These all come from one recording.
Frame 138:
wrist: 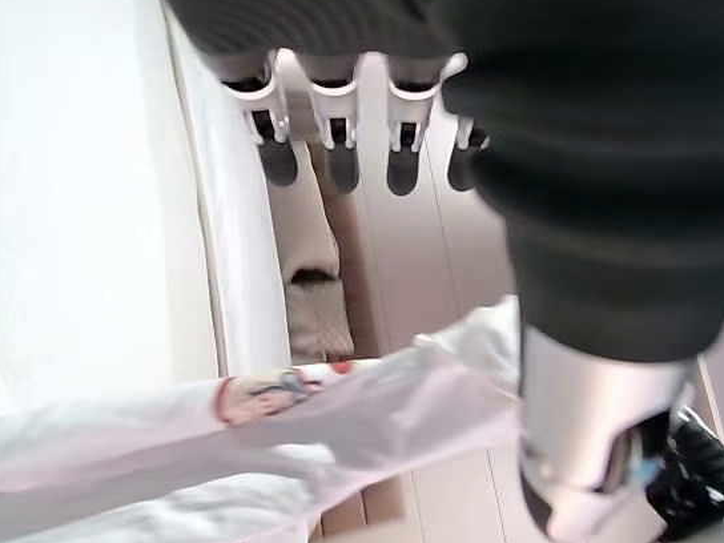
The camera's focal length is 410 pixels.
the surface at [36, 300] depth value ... 53 cm
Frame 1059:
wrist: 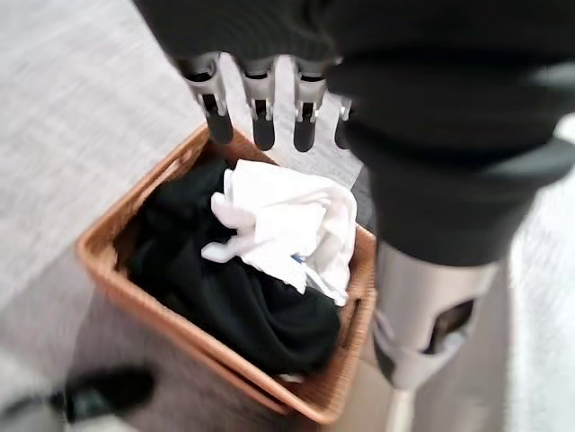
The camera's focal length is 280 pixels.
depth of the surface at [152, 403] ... 50 cm
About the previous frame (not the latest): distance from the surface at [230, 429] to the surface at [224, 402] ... 2 cm
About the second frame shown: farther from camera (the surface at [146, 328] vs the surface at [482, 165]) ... The surface at [146, 328]
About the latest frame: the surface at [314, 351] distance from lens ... 43 cm
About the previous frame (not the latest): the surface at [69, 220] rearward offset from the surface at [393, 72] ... 50 cm
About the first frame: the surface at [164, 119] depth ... 99 cm
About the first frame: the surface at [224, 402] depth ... 35 cm
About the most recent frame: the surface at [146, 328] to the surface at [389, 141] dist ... 60 cm
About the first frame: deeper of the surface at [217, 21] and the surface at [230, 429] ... The surface at [230, 429]
